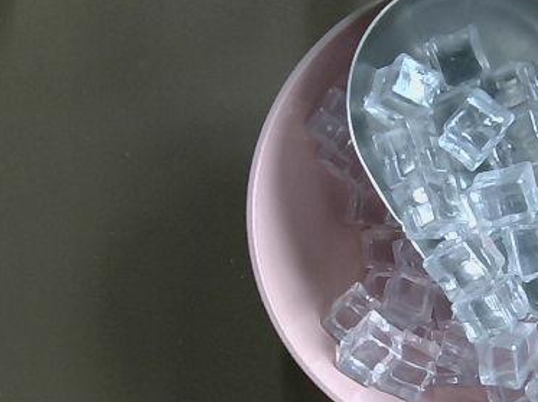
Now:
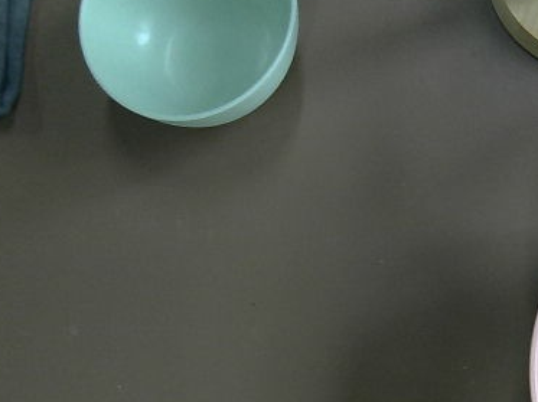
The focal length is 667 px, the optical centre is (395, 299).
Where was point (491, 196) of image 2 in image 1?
[241, 68]
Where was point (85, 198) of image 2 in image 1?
out of view
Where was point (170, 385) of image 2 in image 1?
out of view
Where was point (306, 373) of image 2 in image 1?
[54, 289]
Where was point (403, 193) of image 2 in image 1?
[142, 74]
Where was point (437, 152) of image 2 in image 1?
[177, 23]
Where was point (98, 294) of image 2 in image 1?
out of view
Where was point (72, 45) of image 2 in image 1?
out of view
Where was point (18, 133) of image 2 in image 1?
out of view
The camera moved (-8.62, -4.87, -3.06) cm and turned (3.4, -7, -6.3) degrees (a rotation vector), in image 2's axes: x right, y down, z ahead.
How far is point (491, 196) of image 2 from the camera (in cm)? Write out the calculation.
In image 1: (241, 68)
Lens distortion: small
Corrected for the turn = (241, 68) rotated by (-3.4, 7, 6.3) degrees = (350, 105)
Shift in x = 350 - 491 = -141 px
Pixels from centre = 350 - 395 = -45 px
Depth = (focal length · move right - pixels from centre · move ahead) / shift = (667 · (-8.62) - (-45) · (-3.06)) / (-141) = (-5749.54 - 137.7) / (-141) = -5887.24 / (-141) = 41.8 cm
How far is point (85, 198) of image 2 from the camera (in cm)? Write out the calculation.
In image 1: out of view, so can't triangulate
Estimated depth ≈ 45.1 cm
